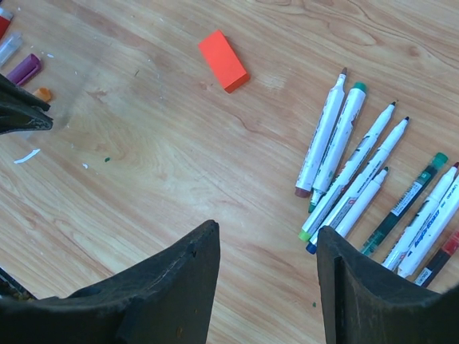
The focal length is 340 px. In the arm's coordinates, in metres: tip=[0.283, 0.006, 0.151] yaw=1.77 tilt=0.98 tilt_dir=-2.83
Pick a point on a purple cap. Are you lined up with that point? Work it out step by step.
Purple cap: at (26, 69)
Where the gripper would land, going straight down: (301, 226)
Gap right in the picture ≈ -0.280 m
Gap up in the picture ≈ 0.160 m
Picture right, in the arm's axes = (cos(yaw), sin(yaw)) = (cos(1.77), sin(1.77)) = (-0.198, 0.980)
Picture up, in the arm's axes = (-sin(yaw), cos(yaw)) = (-0.980, -0.198)
Move = gap right × picture right + gap up × picture up = -0.280 × (-0.198, 0.980) + 0.160 × (-0.980, -0.198) = (-0.101, -0.306) m
Target = tip + move = (0.283, 0.006) + (-0.101, -0.306) = (0.182, -0.300) m
Distance to move = √((-0.101)² + (-0.306)²) = 0.322 m
Lined up (within 0.02 m)? 0.322 ≥ 0.02, so no
